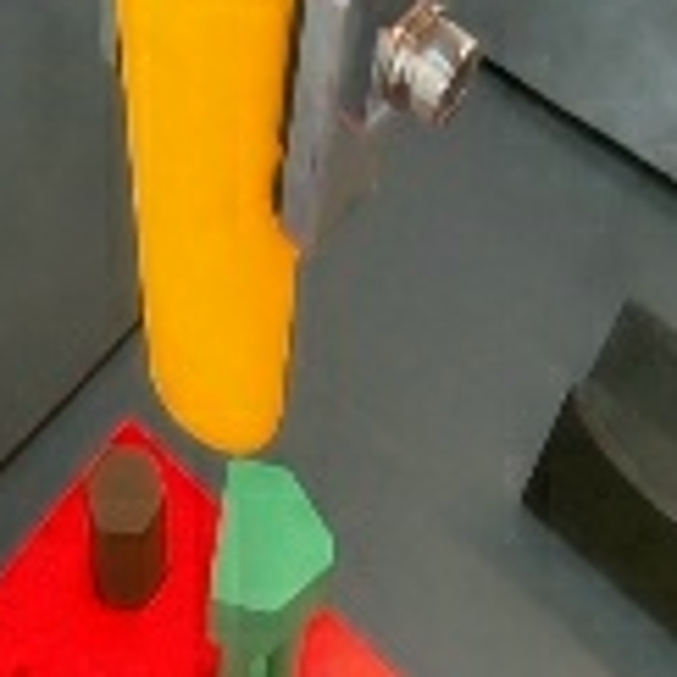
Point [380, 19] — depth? I'd estimate 0.115 m.
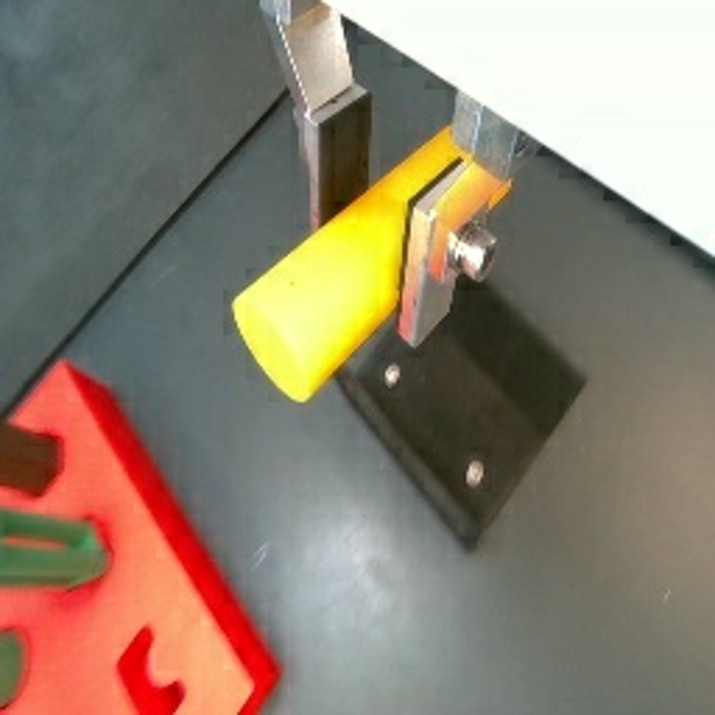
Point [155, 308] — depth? I'd estimate 0.382 m.
